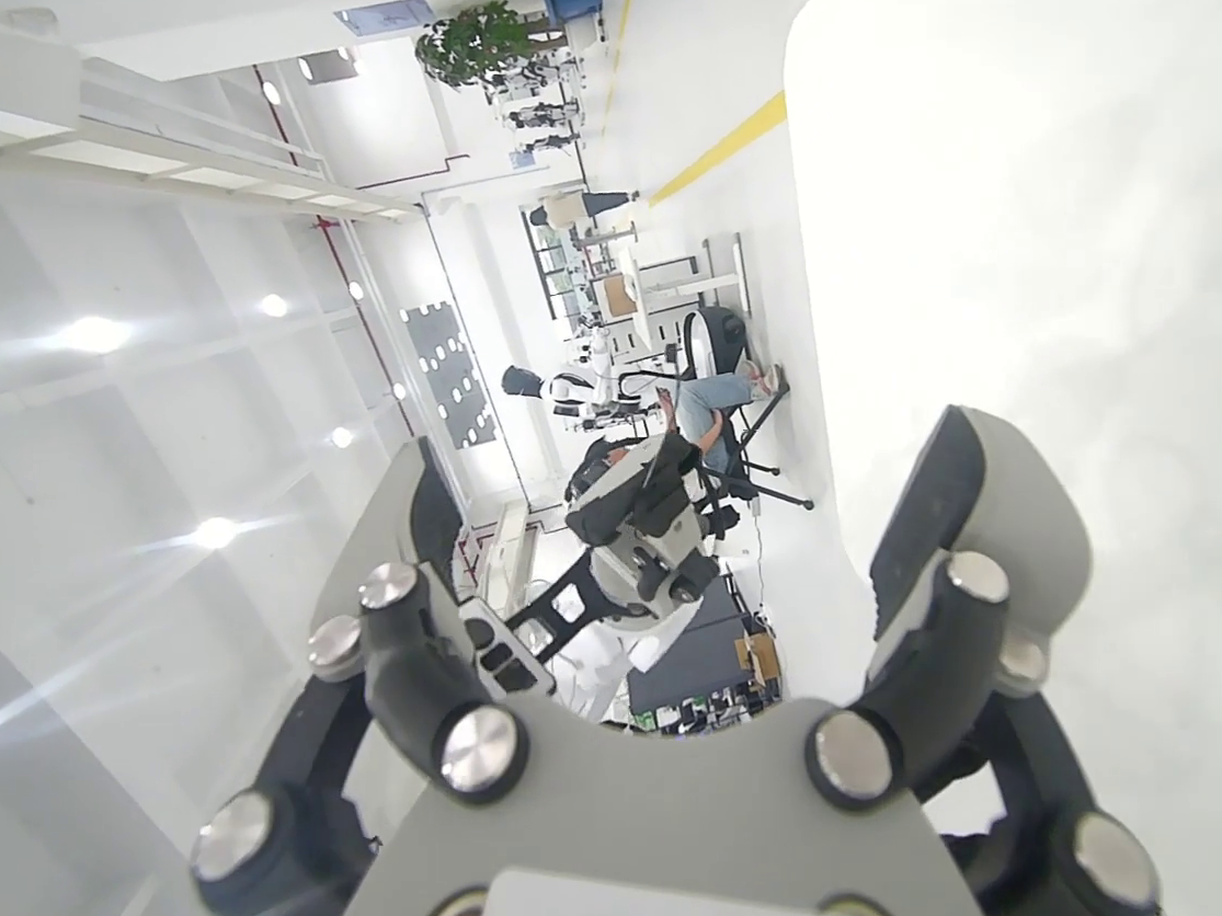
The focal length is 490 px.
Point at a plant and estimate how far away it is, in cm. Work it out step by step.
Position in the image: (470, 46)
Endpoints: (424, 69), (522, 20)
Apparent size = √((522 − 424)² + (69 − 20)²) = 110 px
True size ≈ 104.8 cm
Depth = focal length × true size ÷ apparent size = 490 × 104.8 ÷ 110 = 466.8 cm
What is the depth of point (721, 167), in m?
2.64
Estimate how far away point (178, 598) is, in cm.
352.3
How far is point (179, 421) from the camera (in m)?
3.85
